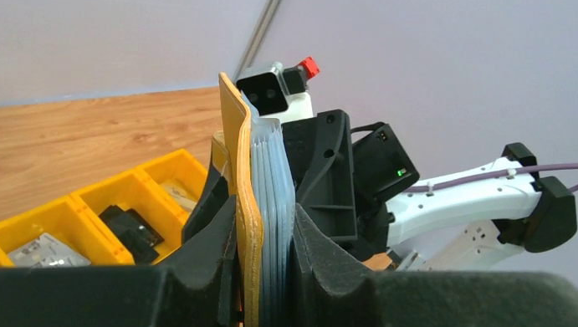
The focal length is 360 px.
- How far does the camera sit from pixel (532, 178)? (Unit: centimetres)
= 42.8
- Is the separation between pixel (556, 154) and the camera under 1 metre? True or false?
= True.
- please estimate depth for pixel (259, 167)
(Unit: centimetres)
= 11.2
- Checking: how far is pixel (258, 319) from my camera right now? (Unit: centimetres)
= 9.6
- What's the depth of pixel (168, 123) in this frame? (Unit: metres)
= 0.872
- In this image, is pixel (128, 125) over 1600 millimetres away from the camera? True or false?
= False.
